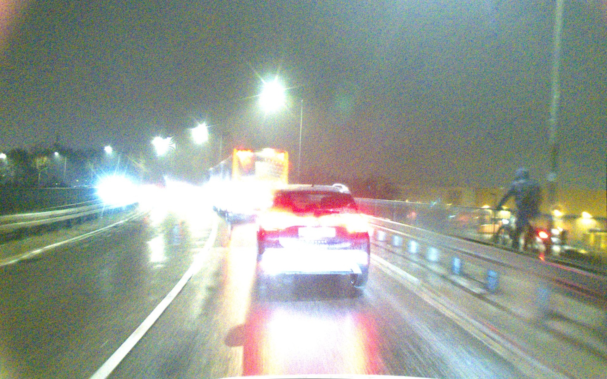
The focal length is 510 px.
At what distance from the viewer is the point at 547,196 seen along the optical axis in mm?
9263

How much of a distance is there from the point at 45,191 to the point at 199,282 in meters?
16.8

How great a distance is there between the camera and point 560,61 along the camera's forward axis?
1115cm

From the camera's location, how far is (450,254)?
830 cm

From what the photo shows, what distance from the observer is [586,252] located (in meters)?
9.61

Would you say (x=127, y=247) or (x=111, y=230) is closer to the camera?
(x=127, y=247)

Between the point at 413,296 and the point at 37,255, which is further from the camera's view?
the point at 37,255

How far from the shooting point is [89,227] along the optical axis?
1761cm

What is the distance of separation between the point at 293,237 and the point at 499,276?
3.00 m

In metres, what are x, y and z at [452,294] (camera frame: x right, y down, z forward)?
(2.04, 1.47, 7.25)

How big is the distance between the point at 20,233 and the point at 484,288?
36.2 ft

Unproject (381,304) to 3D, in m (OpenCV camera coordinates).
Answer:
(0.98, 1.52, 6.86)

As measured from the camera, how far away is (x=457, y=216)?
15.7 m

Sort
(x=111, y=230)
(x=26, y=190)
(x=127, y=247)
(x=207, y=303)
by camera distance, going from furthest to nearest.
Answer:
(x=26, y=190)
(x=111, y=230)
(x=127, y=247)
(x=207, y=303)

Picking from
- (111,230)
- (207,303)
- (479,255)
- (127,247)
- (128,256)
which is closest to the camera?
(207,303)

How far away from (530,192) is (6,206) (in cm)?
1711

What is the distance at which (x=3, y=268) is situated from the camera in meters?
9.48

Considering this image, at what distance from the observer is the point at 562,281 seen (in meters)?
5.40

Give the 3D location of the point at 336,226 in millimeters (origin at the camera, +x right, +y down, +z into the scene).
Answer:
(382, 516, 6915)

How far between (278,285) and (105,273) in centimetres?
411

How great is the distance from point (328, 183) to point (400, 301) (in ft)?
6.02

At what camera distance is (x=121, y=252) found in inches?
468
